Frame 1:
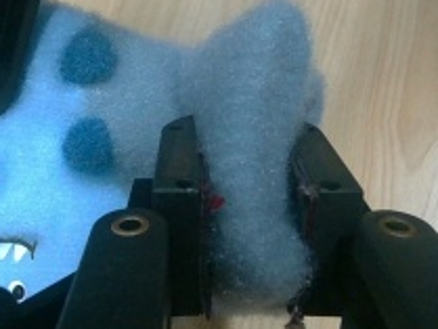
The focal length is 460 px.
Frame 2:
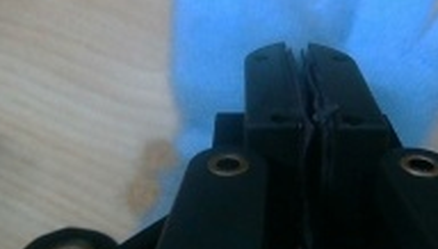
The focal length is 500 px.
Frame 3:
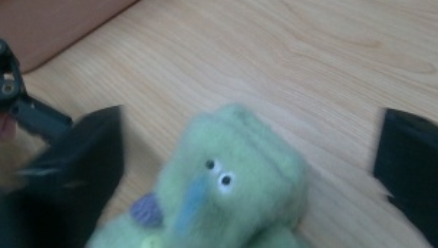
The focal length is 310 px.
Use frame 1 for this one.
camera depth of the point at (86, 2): 321 mm
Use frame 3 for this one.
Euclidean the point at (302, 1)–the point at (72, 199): 274 mm
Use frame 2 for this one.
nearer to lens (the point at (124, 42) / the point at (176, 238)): the point at (176, 238)
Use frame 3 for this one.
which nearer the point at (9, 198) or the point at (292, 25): the point at (9, 198)
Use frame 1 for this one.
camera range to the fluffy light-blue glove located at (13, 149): 112 mm
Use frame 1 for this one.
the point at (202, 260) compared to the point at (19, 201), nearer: the point at (202, 260)
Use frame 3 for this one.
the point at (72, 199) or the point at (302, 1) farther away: the point at (302, 1)
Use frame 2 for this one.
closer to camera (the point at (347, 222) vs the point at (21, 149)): the point at (347, 222)
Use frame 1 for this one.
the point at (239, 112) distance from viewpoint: 91 mm
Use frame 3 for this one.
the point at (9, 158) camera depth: 235 mm
